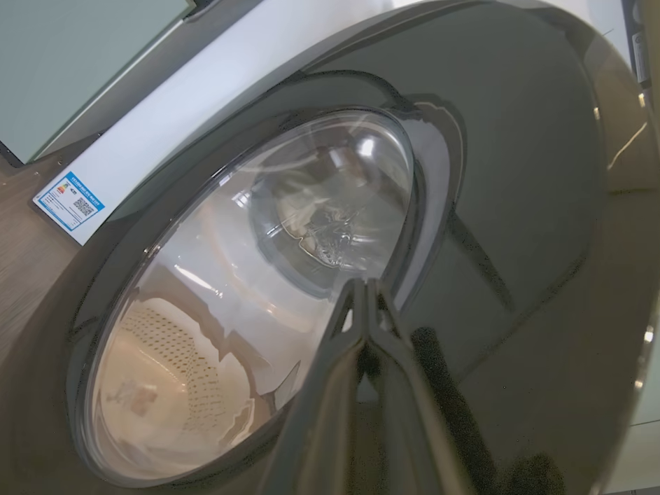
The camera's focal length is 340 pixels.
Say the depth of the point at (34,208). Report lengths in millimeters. In this image, the depth of the point at (34,208) is roughly 580 millimeters.
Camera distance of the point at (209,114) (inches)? The point at (209,114) appears at a camera distance of 16.6 inches.
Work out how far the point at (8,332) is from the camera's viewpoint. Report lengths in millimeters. The point at (8,332) appears at a camera distance of 516 millimeters.
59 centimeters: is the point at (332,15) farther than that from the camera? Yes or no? No.
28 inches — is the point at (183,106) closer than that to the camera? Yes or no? Yes.
